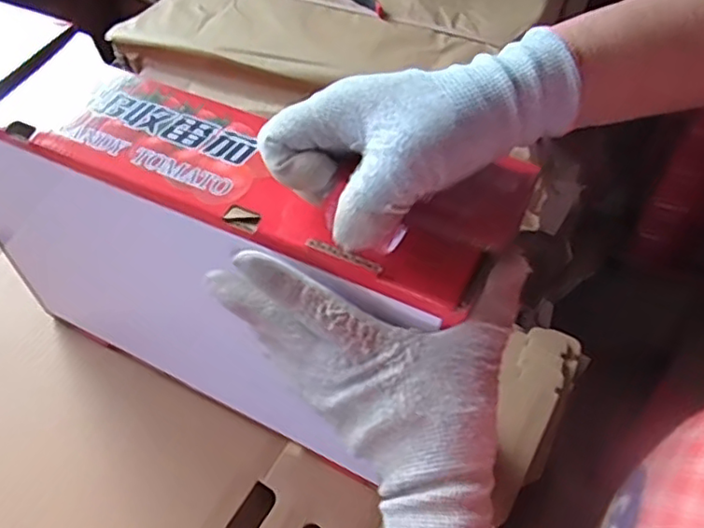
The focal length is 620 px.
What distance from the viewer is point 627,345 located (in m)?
1.670

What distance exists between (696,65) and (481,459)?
19.5cm

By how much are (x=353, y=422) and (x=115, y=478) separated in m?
0.324

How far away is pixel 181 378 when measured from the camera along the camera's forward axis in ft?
1.830

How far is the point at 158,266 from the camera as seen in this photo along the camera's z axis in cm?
50.4

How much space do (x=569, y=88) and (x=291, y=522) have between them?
40.1 centimetres

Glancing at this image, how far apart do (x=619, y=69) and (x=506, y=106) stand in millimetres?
54

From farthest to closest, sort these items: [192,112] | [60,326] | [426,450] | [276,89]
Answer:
[276,89]
[60,326]
[192,112]
[426,450]

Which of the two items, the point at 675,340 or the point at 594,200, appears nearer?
the point at 594,200

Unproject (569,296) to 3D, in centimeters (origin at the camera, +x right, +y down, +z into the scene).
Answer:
(56.1, 8.0, 166.7)

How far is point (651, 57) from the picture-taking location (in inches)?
10.55

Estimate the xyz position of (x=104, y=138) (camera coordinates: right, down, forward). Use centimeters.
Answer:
(-14.3, -7.3, 34.9)

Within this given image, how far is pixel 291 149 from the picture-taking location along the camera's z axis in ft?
0.909

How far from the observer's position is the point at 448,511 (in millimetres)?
274

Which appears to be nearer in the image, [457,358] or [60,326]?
[457,358]

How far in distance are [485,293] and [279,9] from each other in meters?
0.594

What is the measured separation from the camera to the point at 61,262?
51.6 cm

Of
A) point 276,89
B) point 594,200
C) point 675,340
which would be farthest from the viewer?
point 675,340

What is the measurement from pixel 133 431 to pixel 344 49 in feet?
1.517

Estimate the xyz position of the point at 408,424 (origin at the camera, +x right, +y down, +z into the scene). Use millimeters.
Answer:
(24, 70, 284)

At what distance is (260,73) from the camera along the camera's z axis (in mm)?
700

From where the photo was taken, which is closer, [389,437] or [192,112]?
[389,437]

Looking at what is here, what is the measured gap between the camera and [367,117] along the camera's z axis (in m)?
0.259
